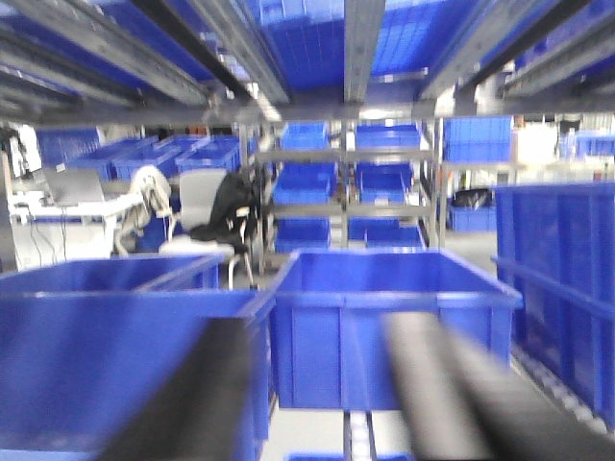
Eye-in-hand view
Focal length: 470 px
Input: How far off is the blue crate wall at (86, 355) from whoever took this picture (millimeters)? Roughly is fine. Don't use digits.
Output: five hundred sixty-nine millimetres
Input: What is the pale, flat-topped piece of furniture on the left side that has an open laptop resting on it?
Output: It is a white table or desk.
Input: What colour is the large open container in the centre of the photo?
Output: The large open container in the centre is blue.
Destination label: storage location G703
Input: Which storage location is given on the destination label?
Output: The destination label gives storage location G703.
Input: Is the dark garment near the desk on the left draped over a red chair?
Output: No, the chair by the dark garment is white or pale grey rather than red.
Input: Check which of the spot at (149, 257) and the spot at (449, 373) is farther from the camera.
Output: the spot at (149, 257)
